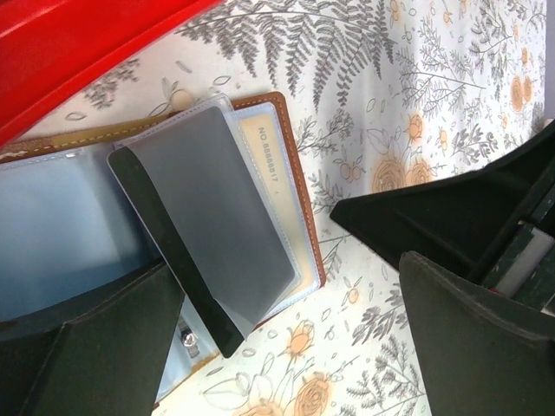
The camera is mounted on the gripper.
Q: How far off is the floral tabletop at pixel (450, 78) from whoever took this picture (cm)? Number only.
A: 30.5
Q: How far off is the card holder at pixel (42, 225) from whoever took this picture (cm)? Number only.
A: 11.7
Q: How far off is the point at (174, 332) from whoever took this picture (cm)? Number only.
A: 14.4
Q: How far off is the grey leaf at pixel (198, 208) from whoever took this picture (cm)? Number only.
A: 13.6
Q: How far off is the gold-tan card at pixel (264, 169) from whoever took this picture (cm)? Number only.
A: 17.0
Q: How far off is the red bin at pixel (16, 60) from whoever took this picture (cm)? Number only.
A: 8.7
Q: Distance of the point at (33, 66) from camera < 6.9 cm?
A: No.
